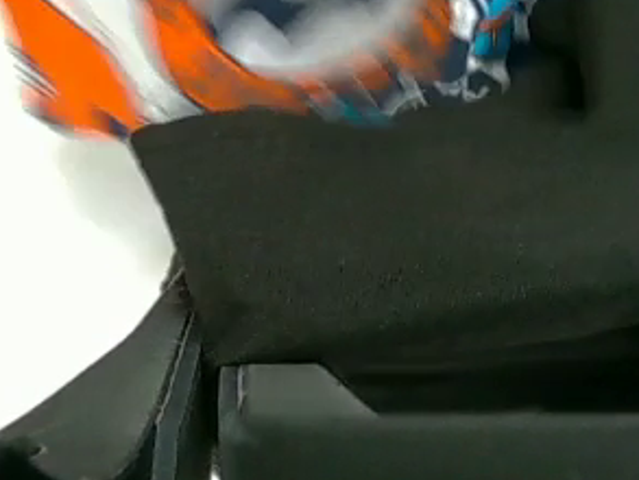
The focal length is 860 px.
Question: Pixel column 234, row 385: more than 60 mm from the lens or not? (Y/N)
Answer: Y.

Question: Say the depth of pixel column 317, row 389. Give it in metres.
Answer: 0.090

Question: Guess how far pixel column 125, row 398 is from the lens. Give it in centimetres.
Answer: 8.8

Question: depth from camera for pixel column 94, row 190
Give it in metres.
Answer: 0.552

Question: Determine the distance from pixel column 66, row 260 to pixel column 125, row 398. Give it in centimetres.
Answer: 47.2

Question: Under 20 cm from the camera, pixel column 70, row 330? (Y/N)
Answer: N.

